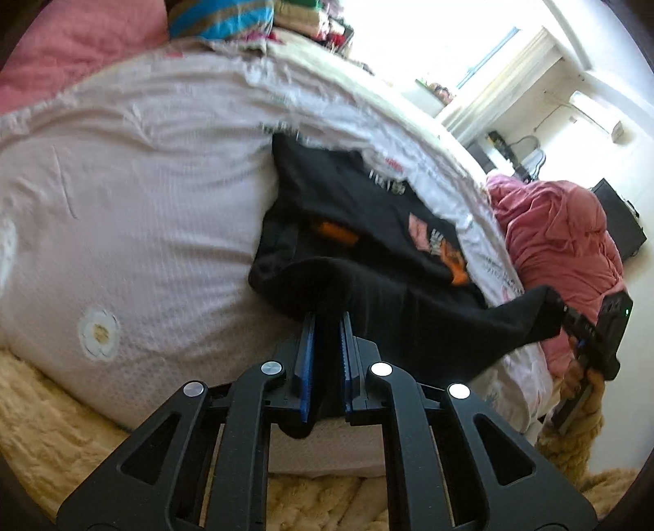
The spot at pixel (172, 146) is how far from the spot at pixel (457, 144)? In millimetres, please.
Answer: About 1949 mm, straight-line.
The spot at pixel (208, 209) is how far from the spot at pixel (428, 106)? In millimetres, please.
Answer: About 3117 mm, straight-line.
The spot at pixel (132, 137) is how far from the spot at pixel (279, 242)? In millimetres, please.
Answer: About 217 mm, straight-line.
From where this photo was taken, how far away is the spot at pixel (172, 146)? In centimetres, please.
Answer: Estimated at 22.2 cm.
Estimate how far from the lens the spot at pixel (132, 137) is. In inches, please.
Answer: Its depth is about 7.6 in.
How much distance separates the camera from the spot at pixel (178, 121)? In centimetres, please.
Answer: Around 24.7 cm.
